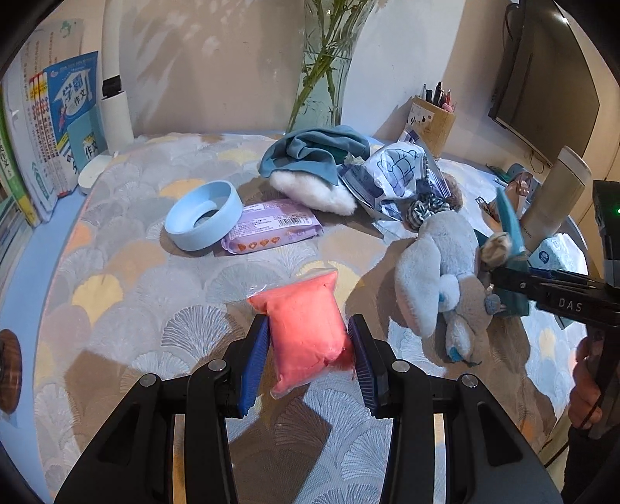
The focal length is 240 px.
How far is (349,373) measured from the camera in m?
0.14

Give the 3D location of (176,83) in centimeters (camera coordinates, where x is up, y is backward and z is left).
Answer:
(29.3, -27.0, 21.7)

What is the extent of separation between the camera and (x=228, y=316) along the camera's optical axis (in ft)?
0.49

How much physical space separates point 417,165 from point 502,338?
0.645 feet

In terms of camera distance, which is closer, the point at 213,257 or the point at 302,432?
the point at 302,432

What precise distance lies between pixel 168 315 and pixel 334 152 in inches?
7.55

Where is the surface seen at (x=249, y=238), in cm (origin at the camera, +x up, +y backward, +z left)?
(1.5, -17.6, 4.4)

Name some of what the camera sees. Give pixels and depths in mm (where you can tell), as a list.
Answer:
- blue ring bowl [202,221]
- soft pink-red packet [306,330]: 109 mm
- patterned tablecloth [155,295]: 148 mm
- grey-blue plush toy [438,271]: 151 mm
- printed plastic bag [399,171]: 205 mm
- purple wipes packet [271,229]: 181 mm

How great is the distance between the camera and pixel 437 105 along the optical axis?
0.34m

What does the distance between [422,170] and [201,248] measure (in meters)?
0.22

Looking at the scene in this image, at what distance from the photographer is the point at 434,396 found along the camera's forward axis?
2.49 inches

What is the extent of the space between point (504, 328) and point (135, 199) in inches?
16.40

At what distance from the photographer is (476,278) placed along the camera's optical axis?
0.499ft

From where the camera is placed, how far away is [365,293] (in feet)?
0.59

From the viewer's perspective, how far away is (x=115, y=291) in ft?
0.46

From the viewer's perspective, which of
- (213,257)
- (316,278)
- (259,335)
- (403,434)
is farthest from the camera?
(213,257)

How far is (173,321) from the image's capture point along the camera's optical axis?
139 millimetres
